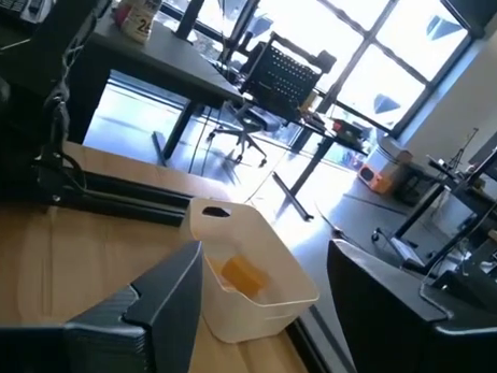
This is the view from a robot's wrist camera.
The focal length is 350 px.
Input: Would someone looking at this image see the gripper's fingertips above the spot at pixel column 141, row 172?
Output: No.
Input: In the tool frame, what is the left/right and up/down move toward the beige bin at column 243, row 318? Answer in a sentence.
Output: To center the beige bin on the tool axis, the gripper moves 3 millimetres to the left and 222 millimetres down.
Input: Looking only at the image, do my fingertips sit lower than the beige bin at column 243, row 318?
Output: No.
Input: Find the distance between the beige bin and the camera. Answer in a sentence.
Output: In this image, the depth of the beige bin is roughly 404 millimetres.
